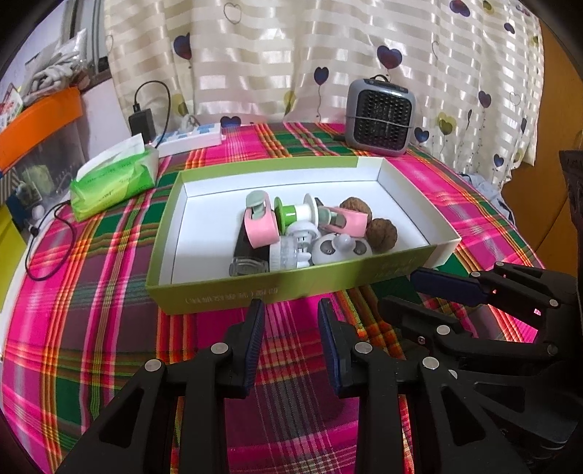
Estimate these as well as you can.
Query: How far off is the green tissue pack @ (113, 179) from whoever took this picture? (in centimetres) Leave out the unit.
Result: 21.3
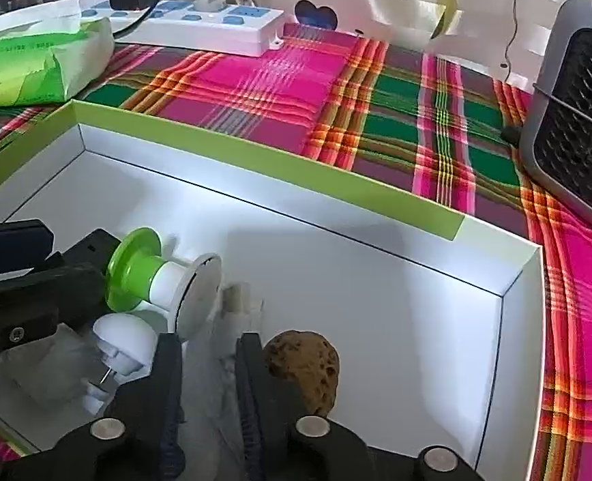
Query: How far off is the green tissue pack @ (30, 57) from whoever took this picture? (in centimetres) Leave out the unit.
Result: 24.3
